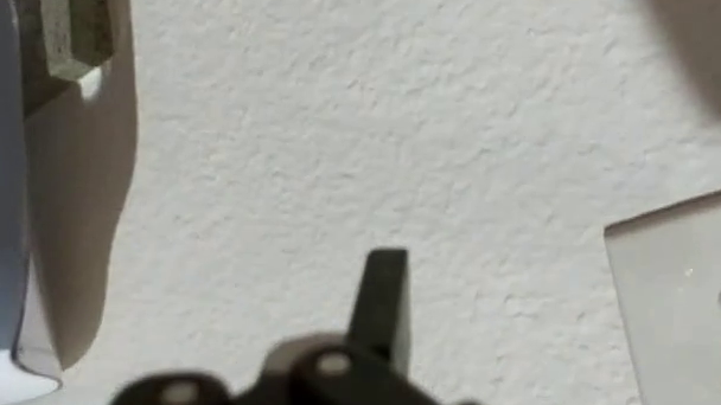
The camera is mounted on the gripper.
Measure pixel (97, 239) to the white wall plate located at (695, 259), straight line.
roughly 32.8 cm
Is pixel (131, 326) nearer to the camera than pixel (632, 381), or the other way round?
Pixel (632, 381) is closest.
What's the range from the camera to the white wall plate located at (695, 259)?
I'd say 22.8 cm.
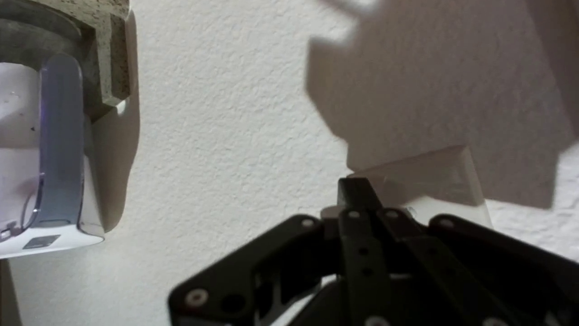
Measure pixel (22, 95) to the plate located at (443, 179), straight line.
roughly 42.0 cm
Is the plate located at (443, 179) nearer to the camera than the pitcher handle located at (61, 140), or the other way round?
The plate is closest.
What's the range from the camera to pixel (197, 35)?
I'd say 31.0 cm.
